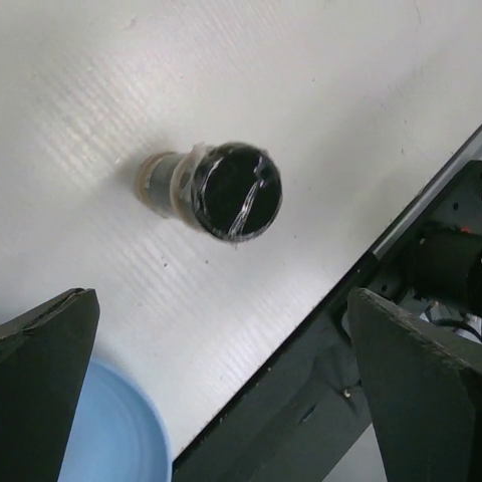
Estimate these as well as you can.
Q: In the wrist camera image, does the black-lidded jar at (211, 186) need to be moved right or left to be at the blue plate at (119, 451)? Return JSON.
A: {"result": "left"}
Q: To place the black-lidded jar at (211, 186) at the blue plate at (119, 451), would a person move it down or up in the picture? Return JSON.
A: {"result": "down"}
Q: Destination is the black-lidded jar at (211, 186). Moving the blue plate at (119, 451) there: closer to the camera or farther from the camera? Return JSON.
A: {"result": "closer"}
